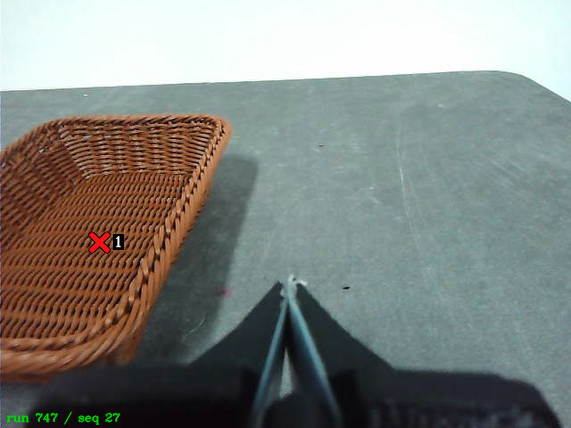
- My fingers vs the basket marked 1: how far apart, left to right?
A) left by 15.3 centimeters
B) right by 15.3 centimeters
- A)
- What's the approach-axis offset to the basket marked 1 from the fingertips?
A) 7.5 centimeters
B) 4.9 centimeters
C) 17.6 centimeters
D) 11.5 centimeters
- C)
